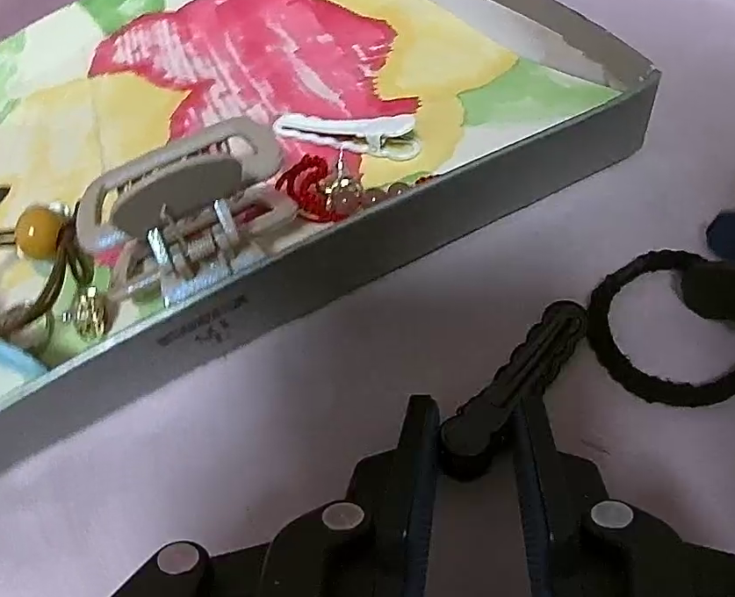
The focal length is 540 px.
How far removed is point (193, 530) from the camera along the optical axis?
0.383 ft

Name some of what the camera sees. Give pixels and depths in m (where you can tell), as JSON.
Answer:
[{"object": "black hair clip", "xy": [516, 377], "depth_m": 0.126}, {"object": "yellow bead", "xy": [36, 226], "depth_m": 0.149}, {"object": "white clip", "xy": [352, 130], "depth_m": 0.186}, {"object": "black hair tie", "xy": [673, 325]}, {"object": "grey tray", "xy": [444, 232], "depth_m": 0.151}]

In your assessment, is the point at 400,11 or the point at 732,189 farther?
the point at 400,11

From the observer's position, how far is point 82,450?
130 millimetres

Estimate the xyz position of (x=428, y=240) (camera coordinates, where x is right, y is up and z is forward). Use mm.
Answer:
(17, 16, 151)

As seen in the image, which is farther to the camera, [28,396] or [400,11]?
[400,11]

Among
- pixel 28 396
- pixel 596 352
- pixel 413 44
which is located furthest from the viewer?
pixel 413 44

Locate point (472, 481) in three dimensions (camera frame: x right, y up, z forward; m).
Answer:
(0.023, -0.042, 0.118)

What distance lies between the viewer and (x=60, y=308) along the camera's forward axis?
0.157 meters

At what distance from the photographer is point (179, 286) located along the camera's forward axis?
12.9 cm

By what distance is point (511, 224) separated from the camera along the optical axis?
0.538ft

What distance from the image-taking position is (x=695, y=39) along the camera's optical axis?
0.242 metres

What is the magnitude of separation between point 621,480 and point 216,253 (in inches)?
4.47

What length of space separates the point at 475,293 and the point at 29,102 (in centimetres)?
26.2

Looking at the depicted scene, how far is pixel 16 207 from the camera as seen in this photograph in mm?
193

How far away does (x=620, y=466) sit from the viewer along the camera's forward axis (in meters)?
0.115

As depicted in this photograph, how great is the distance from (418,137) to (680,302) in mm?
107

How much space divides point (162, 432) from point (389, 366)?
0.207 feet
